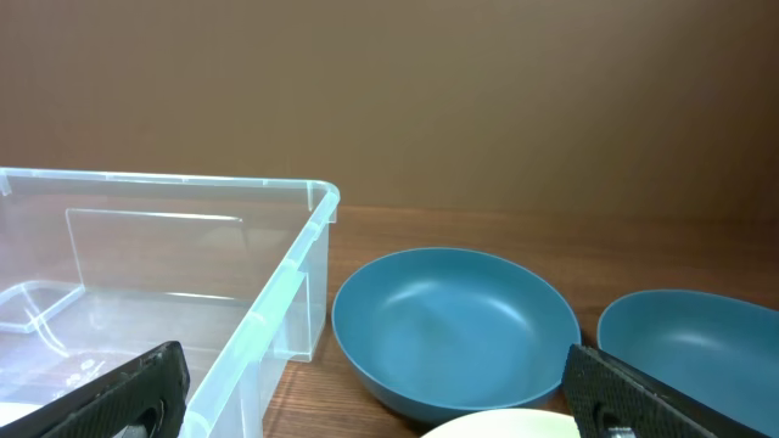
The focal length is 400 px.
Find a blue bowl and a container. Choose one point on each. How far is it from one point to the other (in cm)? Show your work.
Blue bowl: at (455, 327), depth ≈ 37.8 cm
Container: at (152, 259), depth ≈ 40.4 cm
Gap in the image plane ≈ 31.3 cm
Depth gap = 40.4 − 37.8 = 2.6 cm
Total distance = √(gap in the image plane² + depth gap²) = √(31.3² + 2.6²) = 31.4 cm
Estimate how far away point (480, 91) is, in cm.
54.8
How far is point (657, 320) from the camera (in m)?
0.354
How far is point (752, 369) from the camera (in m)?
0.328
